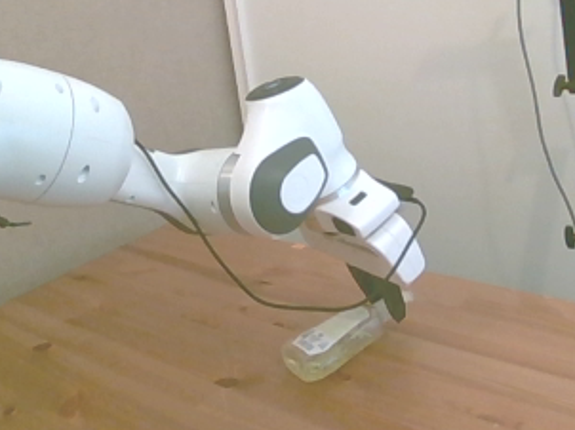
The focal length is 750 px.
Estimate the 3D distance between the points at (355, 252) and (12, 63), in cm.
46.4
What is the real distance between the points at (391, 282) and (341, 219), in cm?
14.3
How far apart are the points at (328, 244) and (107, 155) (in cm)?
40.8
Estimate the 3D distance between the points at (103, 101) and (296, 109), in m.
0.240
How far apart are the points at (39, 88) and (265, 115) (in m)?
0.272
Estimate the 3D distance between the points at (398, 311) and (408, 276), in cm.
12.7
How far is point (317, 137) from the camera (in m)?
0.798
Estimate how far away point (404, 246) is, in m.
0.812
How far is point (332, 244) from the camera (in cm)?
92.0
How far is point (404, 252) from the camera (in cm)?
81.2
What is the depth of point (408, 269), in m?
0.815
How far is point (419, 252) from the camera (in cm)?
82.2
